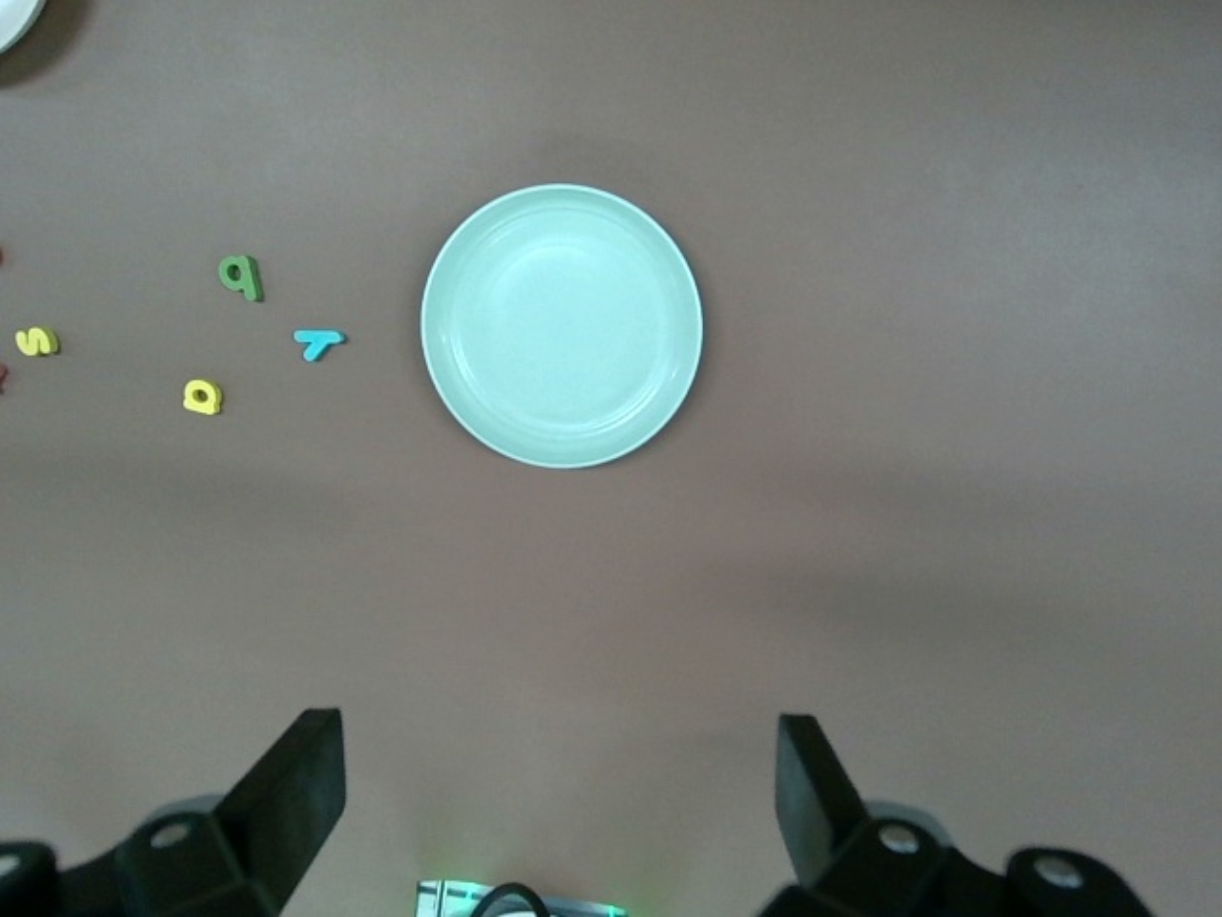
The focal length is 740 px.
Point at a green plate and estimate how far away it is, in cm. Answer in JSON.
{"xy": [560, 323], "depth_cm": 54.1}
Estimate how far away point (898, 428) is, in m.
0.56
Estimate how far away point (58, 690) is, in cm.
63.6
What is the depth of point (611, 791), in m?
0.64
